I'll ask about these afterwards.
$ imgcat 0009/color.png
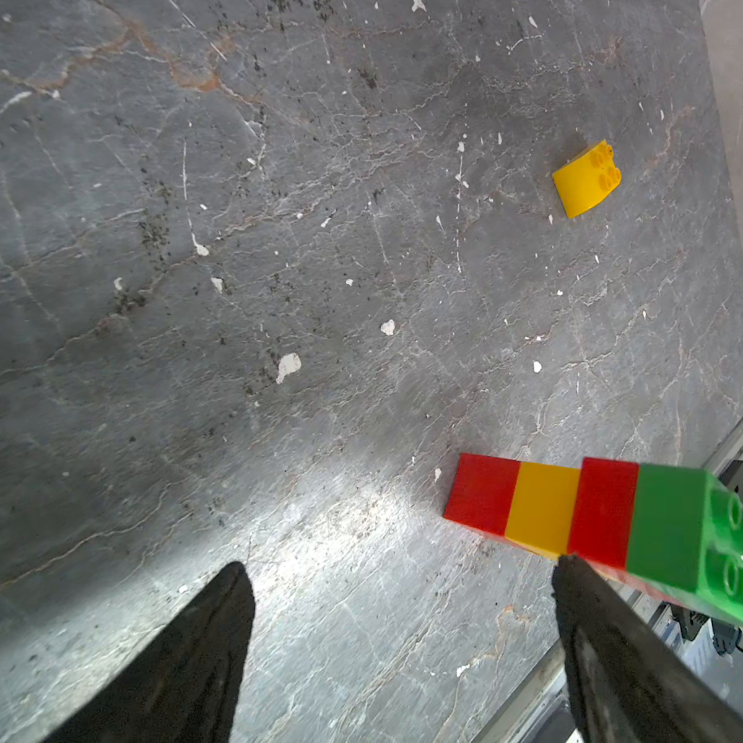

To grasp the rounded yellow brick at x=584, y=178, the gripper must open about 3.3 centimeters.
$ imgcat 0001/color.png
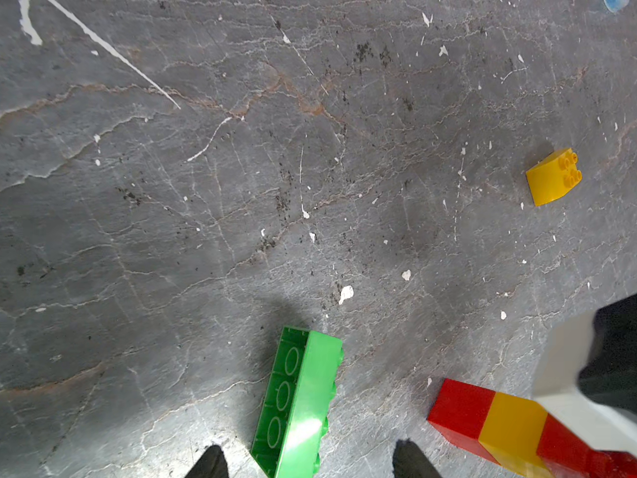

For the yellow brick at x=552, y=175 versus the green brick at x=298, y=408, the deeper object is the yellow brick.
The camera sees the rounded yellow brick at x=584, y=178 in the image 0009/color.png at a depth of 27.8 centimeters.
